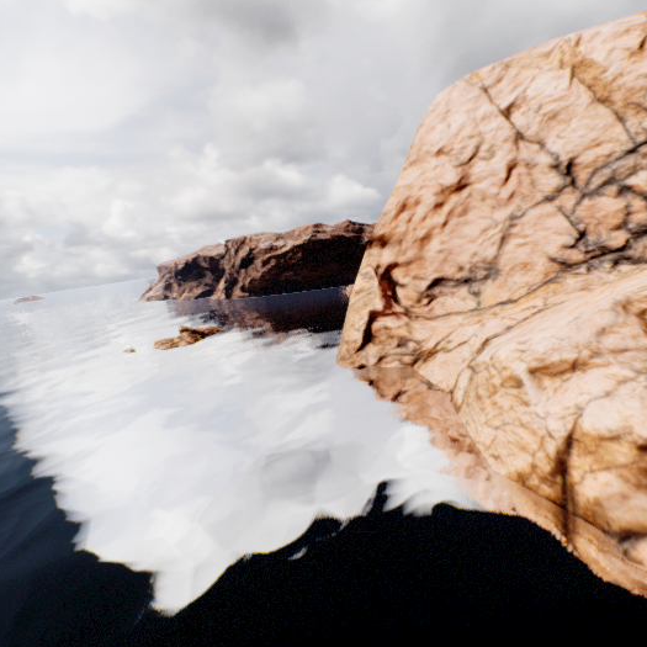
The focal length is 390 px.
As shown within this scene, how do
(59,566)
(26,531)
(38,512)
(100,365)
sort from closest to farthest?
(59,566), (26,531), (38,512), (100,365)

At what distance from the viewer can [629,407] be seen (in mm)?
14001

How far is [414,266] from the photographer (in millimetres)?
41236

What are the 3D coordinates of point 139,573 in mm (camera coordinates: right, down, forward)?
(-6842, 9301, 15376)

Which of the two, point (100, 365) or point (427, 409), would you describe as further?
point (100, 365)

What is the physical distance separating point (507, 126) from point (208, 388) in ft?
125

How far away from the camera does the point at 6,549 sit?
1802 cm

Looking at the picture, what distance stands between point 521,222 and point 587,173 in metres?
6.22

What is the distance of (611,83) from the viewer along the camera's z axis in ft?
101

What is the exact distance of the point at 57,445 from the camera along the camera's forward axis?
27955 mm

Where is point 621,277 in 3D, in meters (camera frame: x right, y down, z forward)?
(22.40, -3.45, 29.01)

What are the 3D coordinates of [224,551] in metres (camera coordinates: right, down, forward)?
(-3.78, 8.73, 15.73)

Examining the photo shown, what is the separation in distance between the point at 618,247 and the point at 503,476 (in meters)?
23.5

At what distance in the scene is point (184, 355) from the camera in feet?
159

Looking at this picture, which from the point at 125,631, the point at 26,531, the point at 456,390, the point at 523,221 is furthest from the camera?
the point at 523,221

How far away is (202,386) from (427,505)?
24.7 m

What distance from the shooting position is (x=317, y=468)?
20.3 m

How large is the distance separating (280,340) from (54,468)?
89.7ft

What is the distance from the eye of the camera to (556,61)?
35.8 meters

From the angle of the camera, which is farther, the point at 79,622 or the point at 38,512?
the point at 38,512

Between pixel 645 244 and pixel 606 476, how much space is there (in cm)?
2386

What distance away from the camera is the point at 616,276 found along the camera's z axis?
1159 inches

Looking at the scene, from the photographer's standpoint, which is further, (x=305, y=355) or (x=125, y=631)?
(x=305, y=355)
